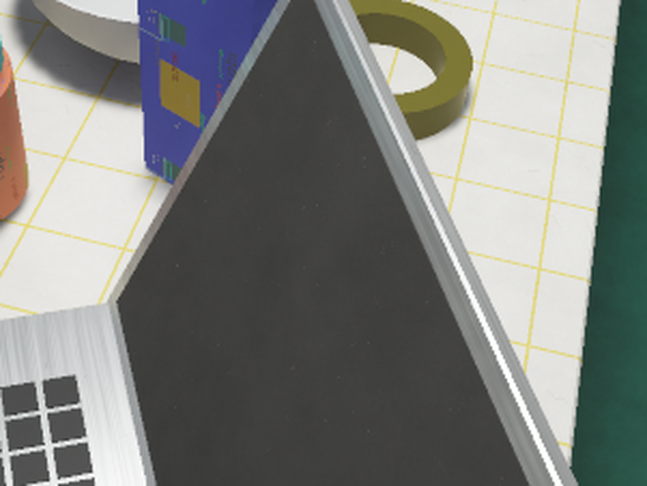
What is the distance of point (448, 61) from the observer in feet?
2.26

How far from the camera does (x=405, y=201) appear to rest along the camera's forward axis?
1.180 feet

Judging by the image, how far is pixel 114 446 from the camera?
1.645ft

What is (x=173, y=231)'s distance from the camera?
1.647ft

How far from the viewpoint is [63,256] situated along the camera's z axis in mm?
589

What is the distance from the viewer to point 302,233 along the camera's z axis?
40.9cm
